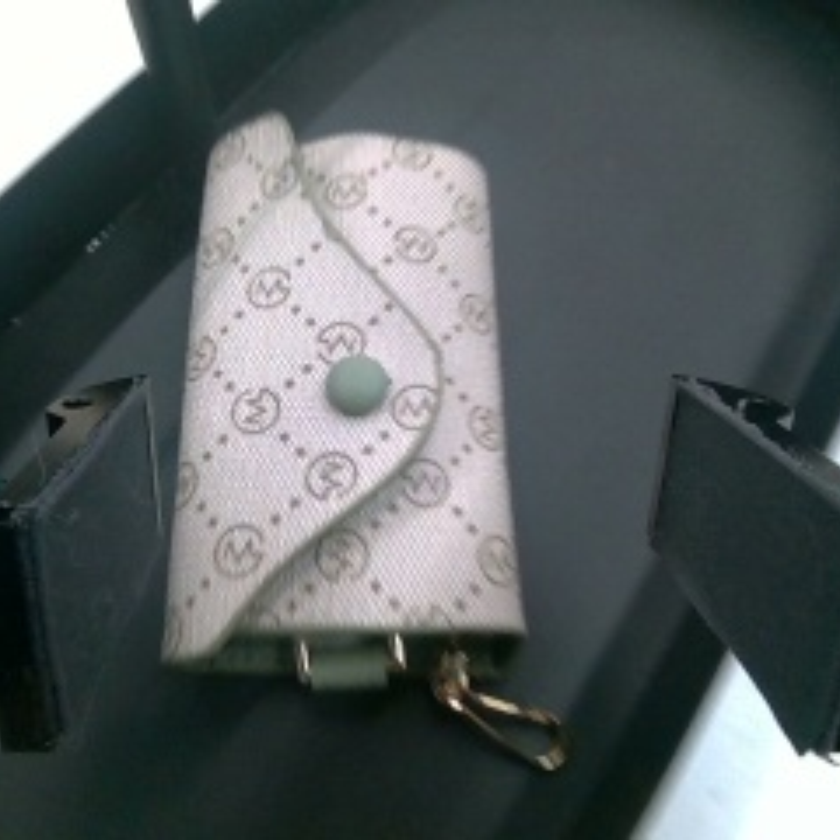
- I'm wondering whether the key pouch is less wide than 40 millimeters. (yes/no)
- No
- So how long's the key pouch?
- About 104 millimeters.
